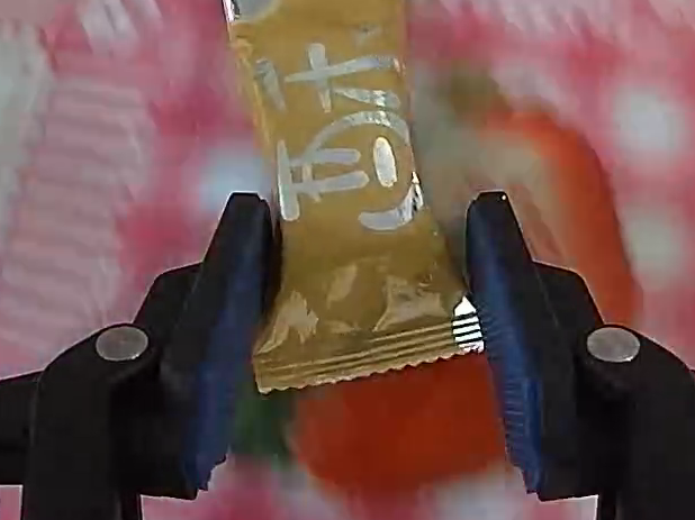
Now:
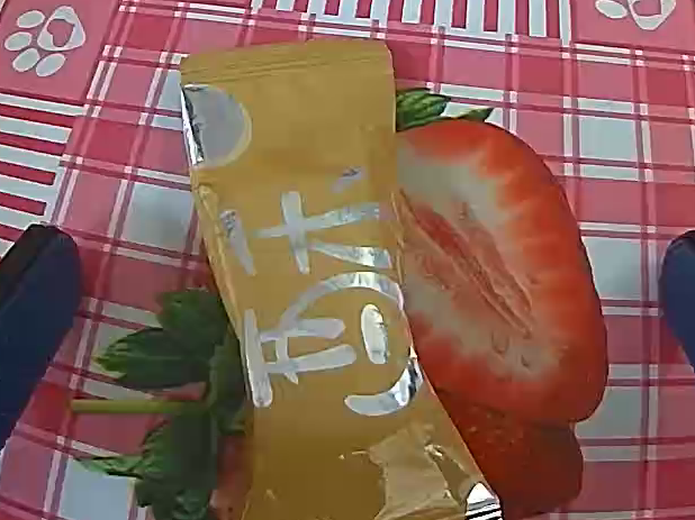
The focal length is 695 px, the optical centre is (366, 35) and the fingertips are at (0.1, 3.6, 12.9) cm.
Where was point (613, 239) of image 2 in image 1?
[648, 227]
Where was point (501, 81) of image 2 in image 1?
[550, 67]
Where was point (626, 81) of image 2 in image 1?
[666, 71]
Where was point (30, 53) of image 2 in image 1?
[101, 23]
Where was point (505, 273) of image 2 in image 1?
[552, 248]
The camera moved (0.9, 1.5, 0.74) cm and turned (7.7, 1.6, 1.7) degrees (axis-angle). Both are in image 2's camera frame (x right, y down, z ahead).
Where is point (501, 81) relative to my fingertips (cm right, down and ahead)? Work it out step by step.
Match in image 1: (550, 67)
Lens distortion: small
With the camera's turn undone = (550, 67) rotated by (-7.7, -1.6, -1.7) degrees = (534, 156)
Disparity in y = 156 - 81 = 75 px
Pixels from centre = 156 - 35 = 121 px
Depth = (focal length * move down - pixels from centre * move ahead) / disparity = (695 * 1.5 - 121 * 0.74) / 75 = (1042.5 - 89.54) / 75 = 952.96 / 75 = 12.7 cm
Right of the camera = (x - centre x) * depth / focal length = (501 - 366) * 12.7 / 695 = 2.5 cm
Down from the camera = (y - centre y) * depth / focal length = (81 - 35) * 12.7 / 695 = 0.8 cm
Offset = (right, down, depth) - fingertips = (2.5, 0.8, 12.7) - (0.1, 3.6, 12.9) = (2.4, -2.8, -0.2) cm
Between the fingers? no
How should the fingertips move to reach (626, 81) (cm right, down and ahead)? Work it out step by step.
Match in image 1: (666, 71)
Lens distortion: significant, but it mostly cancels in the depth
With the camera's turn undone = (666, 71) rotated by (-7.7, -1.6, -1.7) degrees = (650, 156)
Disparity in y = 156 - 81 = 75 px
Pixels from centre = 156 - 35 = 121 px
Depth = (focal length * move down - pixels from centre * move ahead) / disparity = (695 * 1.5 - 121 * 0.74) / 75 = (1042.5 - 89.54) / 75 = 952.96 / 75 = 12.7 cm
Right of the camera ≈ 5.0 cm
Down from the camera ≈ 0.9 cm
Offset = (right, down, depth) - fingertips = (5.0, 0.9, 12.7) - (0.1, 3.6, 12.9) = (4.9, -2.7, -0.2) cm
Between the fingers? no
